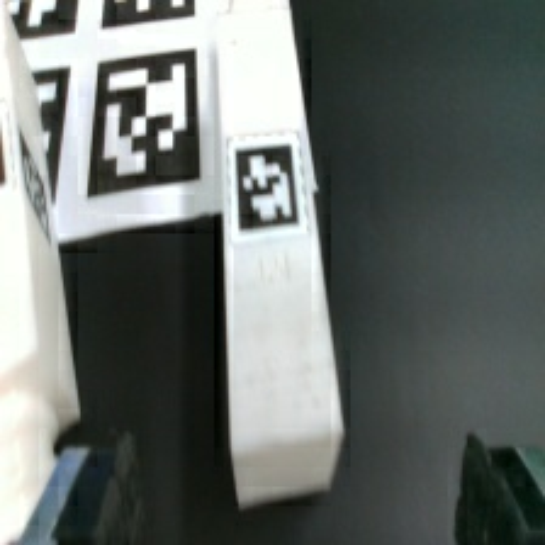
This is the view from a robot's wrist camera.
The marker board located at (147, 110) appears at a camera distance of 17.8cm.
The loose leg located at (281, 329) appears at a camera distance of 11.0cm.
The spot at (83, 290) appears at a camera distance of 14.9cm.
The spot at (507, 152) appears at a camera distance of 17.5cm.
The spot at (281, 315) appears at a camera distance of 11.2cm.
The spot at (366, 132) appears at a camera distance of 17.7cm.
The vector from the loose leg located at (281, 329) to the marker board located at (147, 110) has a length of 10.4cm.
